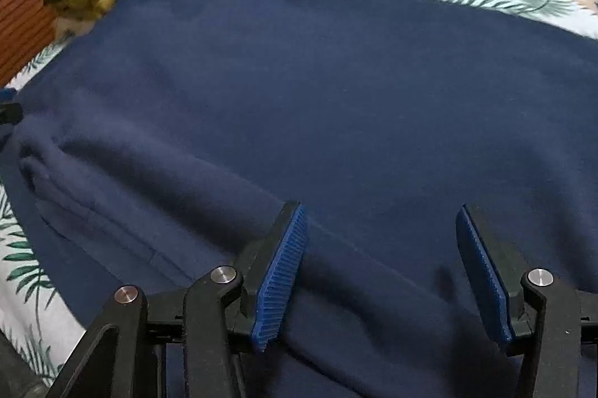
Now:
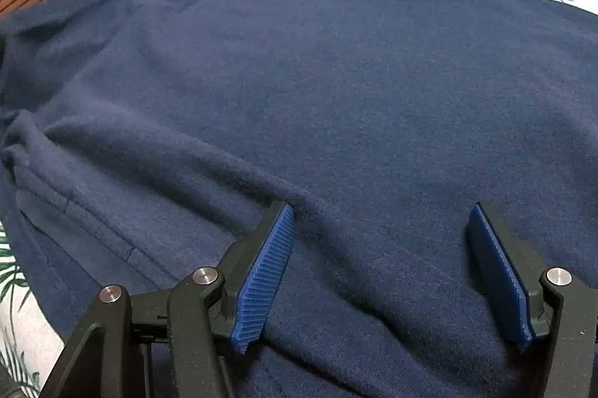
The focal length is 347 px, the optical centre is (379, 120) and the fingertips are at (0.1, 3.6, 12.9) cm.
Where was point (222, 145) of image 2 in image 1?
[225, 162]
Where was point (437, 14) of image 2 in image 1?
[424, 35]
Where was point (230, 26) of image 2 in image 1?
[230, 42]
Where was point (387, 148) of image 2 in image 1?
[372, 168]
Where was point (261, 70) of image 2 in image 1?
[260, 87]
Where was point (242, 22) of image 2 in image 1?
[242, 38]
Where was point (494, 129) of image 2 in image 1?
[468, 151]
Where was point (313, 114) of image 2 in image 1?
[307, 133]
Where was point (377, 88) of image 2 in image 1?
[365, 109]
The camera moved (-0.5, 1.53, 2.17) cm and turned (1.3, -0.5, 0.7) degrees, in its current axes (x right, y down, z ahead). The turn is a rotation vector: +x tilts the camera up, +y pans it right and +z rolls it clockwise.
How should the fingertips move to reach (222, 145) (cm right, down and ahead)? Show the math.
In image 1: (225, 162)
Lens distortion: too large to triangulate
Estimated depth ≈ 14.3 cm
Right of the camera ≈ -7.0 cm
Down from the camera ≈ 1.1 cm
From the fingertips = (right, down, depth) - fingertips = (-7.0, 1.1, 14.3) - (0.1, 3.6, 12.9) = (-7.1, -2.5, 1.4) cm
Between the fingers? no
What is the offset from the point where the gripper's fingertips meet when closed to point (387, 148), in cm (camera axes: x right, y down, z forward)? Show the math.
In image 1: (372, 168)
Lens distortion: small
Corrected for the turn = (372, 168) rotated by (-1.3, 0.5, -0.7) degrees = (376, 176)
Shift in y = 176 - 148 = 28 px
Pixels from centre = 176 - 120 = 56 px
Depth = (focal length * move down - pixels from centre * move ahead) / shift = (347 * 1.53 - 56 * 2.17) / 28 = (530.91 - 121.52) / 28 = 409.39 / 28 = 14.6 cm
Right of the camera = (x - centre x) * depth / focal length = (387 - 379) * 14.6 / 347 = 0.3 cm
Down from the camera = (y - centre y) * depth / focal length = (148 - 120) * 14.6 / 347 = 1.2 cm
From the fingertips = (right, down, depth) - fingertips = (0.3, 1.2, 14.6) - (0.1, 3.6, 12.9) = (0.2, -2.4, 1.7) cm
Between the fingers? no
